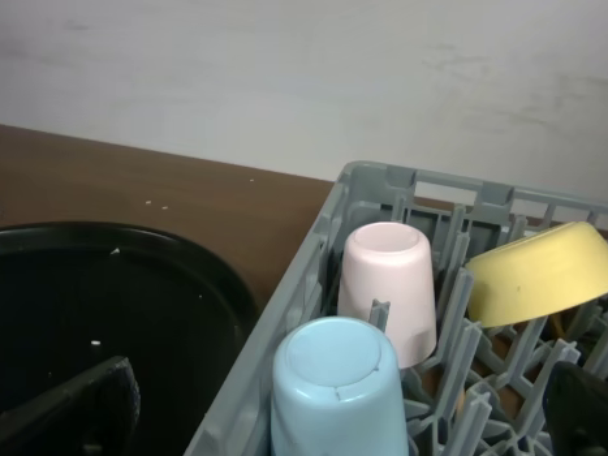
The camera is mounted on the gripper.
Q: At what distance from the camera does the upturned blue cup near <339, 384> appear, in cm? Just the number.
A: 17.7
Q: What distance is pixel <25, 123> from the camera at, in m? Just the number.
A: 0.751
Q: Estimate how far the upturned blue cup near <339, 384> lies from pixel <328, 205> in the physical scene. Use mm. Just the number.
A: 183
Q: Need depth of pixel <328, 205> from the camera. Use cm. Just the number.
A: 34.0
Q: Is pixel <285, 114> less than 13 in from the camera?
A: no
